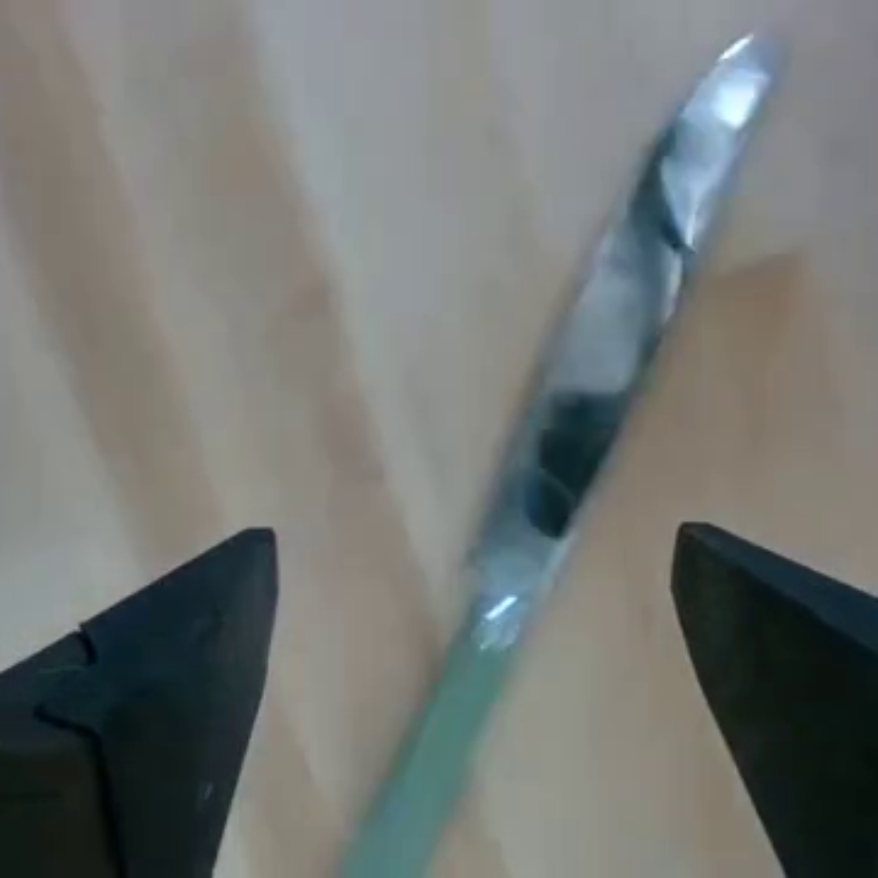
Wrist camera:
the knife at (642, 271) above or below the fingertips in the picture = above
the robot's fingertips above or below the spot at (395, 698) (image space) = above
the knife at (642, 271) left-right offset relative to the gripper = right: 0.032 meters
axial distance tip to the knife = 0.056 meters
